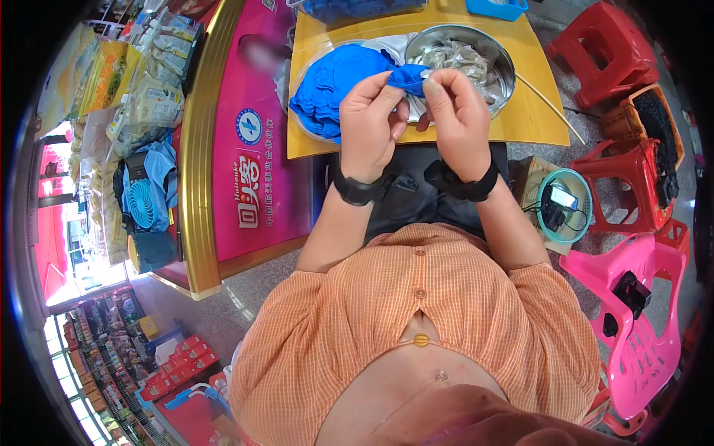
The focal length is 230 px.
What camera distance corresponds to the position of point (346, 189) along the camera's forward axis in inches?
10.48

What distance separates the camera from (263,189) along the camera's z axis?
51.2cm

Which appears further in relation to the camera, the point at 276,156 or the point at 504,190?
the point at 276,156

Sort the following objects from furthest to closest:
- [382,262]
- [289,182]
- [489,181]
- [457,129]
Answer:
[289,182], [382,262], [489,181], [457,129]

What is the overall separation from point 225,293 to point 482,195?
4.814 feet

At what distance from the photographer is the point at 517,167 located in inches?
27.25

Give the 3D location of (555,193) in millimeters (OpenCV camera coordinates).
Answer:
(637, -119, 540)

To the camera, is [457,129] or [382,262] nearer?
[457,129]

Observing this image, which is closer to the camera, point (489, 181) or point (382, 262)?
point (489, 181)

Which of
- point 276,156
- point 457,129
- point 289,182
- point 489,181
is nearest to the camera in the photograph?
point 457,129

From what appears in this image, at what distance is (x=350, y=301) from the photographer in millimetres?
243

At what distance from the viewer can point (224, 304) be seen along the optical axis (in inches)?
48.19

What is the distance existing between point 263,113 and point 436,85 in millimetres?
493

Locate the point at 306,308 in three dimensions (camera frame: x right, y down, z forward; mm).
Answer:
(-66, 94, 255)

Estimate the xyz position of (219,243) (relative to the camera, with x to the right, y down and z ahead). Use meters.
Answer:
(-0.280, 0.028, 0.386)

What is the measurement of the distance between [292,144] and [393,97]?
307mm

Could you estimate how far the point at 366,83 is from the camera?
0.216 meters

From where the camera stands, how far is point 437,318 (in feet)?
0.682

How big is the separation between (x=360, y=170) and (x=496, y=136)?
27.5 cm

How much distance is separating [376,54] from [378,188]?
29.9 cm

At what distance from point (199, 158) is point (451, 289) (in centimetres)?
43.5

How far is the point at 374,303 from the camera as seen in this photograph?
0.233 metres

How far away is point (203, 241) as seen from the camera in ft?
1.088
